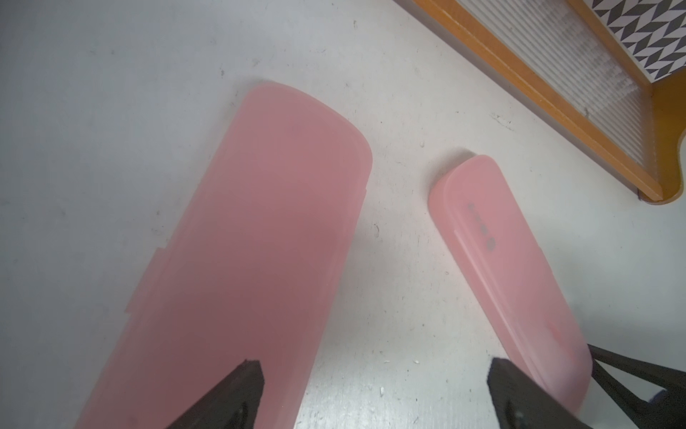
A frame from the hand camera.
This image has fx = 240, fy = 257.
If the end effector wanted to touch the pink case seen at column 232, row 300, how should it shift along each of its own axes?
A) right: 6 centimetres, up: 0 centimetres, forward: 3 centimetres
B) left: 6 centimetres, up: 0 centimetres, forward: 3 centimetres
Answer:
B
